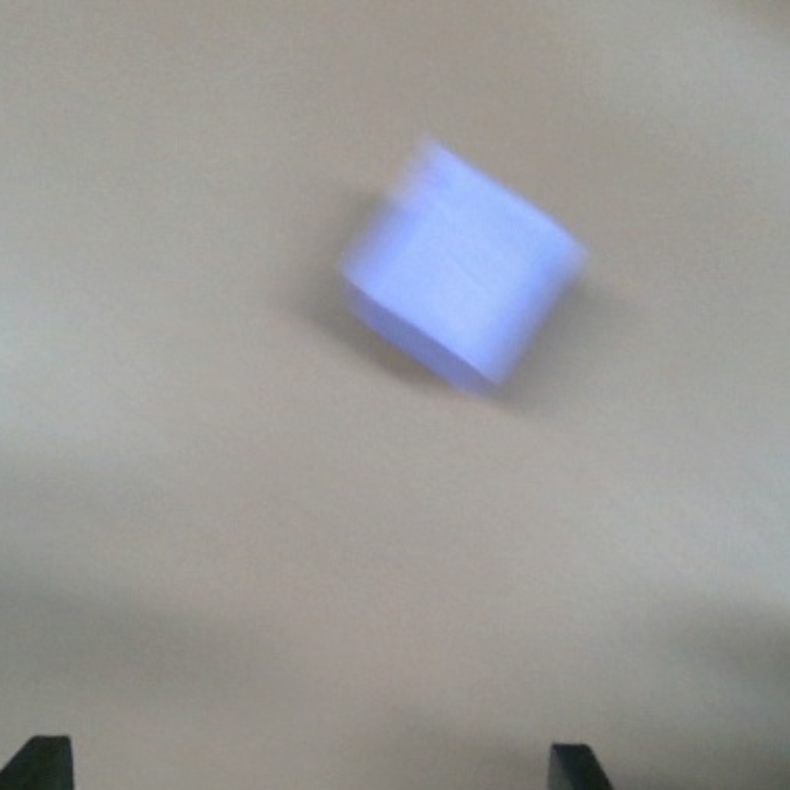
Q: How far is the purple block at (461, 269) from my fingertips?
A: around 20.1 centimetres
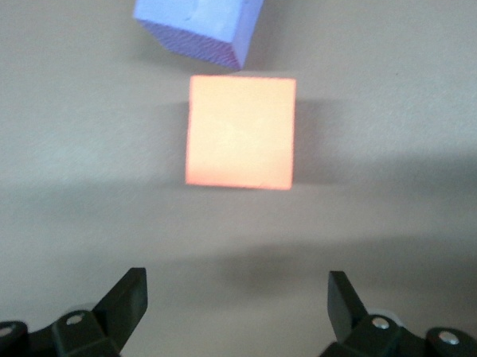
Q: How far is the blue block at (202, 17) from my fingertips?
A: around 14.9 centimetres
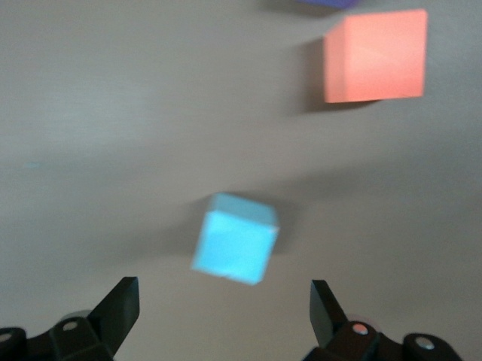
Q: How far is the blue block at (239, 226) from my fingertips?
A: around 10.2 centimetres
